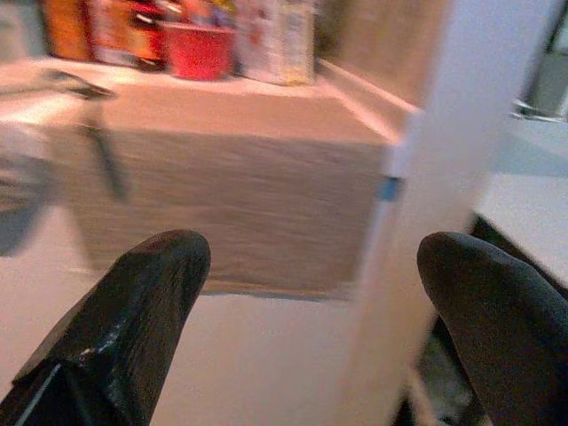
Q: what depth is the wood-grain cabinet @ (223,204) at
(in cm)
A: 33.3
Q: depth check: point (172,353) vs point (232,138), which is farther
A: point (232,138)
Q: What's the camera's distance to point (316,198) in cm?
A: 33.6
